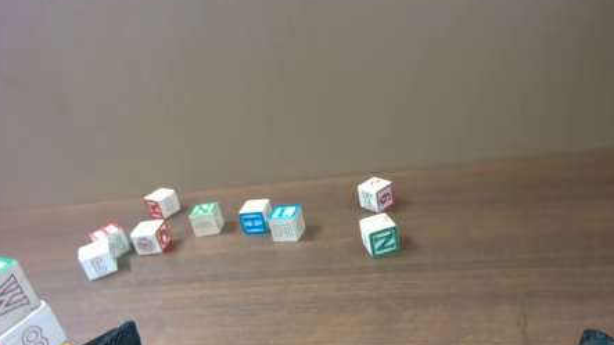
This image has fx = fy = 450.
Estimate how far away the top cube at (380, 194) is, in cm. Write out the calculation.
Actual size: about 4.1 cm
Opposite edges: (359, 198), (393, 192)
Size in pixels = sqrt((393 - 359)^2 + (198 - 192)^2) = 35 px
Depth = focal length * actual size / size in pixels = 450 * 4.1 / 35 = 52.7 cm
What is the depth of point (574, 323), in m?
0.336
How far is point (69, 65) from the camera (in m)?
0.621
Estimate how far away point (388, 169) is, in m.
0.646
